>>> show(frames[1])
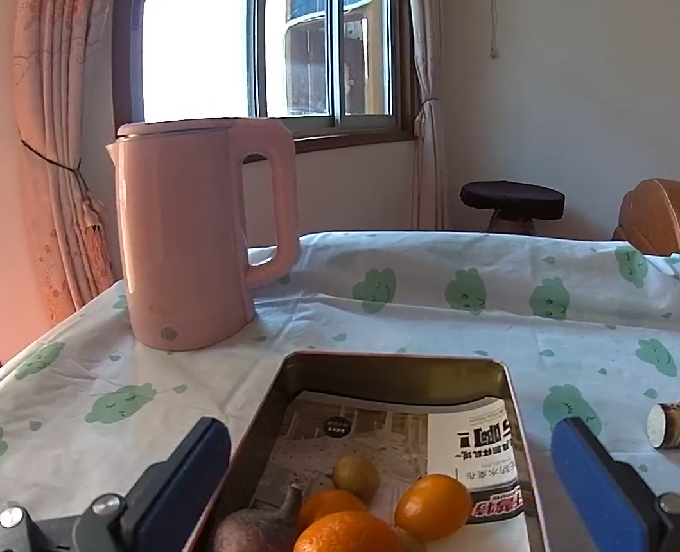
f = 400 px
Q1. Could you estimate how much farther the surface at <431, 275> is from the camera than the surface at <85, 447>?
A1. About 7.1 inches.

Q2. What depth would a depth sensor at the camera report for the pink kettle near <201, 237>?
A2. About 13.5 inches.

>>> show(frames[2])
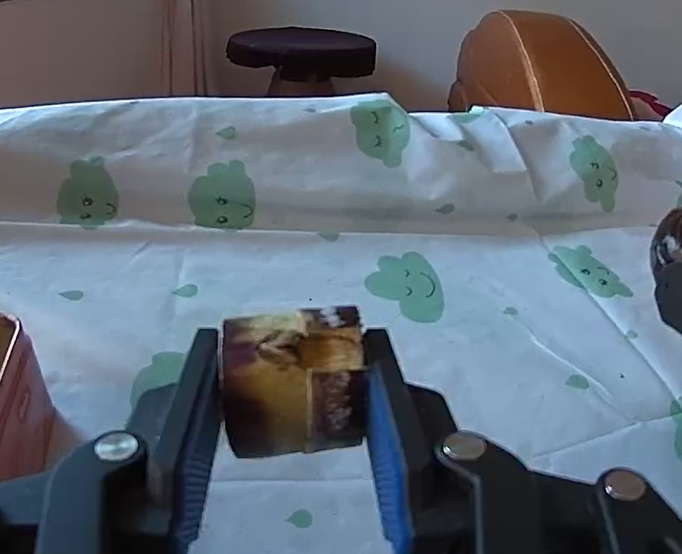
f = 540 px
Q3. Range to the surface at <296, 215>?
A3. About 13.6 inches.

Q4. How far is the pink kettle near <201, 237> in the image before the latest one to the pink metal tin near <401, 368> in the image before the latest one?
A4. About 8.4 inches.

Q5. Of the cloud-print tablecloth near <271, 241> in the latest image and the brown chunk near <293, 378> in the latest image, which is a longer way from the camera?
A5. The cloud-print tablecloth.

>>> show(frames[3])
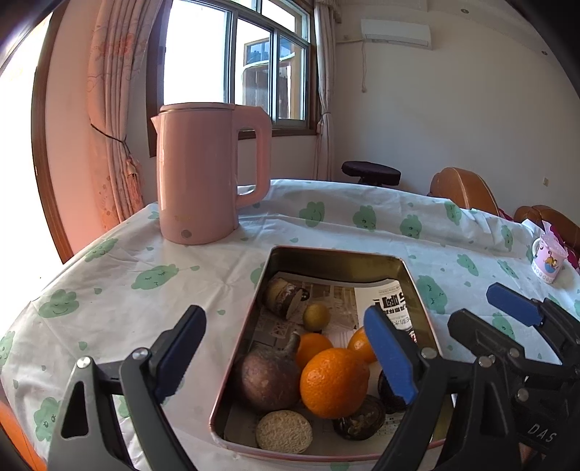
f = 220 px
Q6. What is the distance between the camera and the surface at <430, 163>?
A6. About 74.9 inches.

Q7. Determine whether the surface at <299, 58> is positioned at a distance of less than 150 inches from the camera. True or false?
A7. True.

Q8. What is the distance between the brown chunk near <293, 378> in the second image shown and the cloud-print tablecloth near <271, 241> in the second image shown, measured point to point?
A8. About 9.1 inches.

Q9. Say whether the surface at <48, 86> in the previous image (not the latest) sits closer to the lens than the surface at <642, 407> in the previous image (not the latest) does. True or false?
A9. False.

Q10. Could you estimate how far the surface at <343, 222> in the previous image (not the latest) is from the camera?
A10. About 13.8 inches.

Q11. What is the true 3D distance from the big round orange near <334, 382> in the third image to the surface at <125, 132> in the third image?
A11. About 37.0 inches.

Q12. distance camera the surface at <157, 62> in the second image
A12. About 81.1 inches.

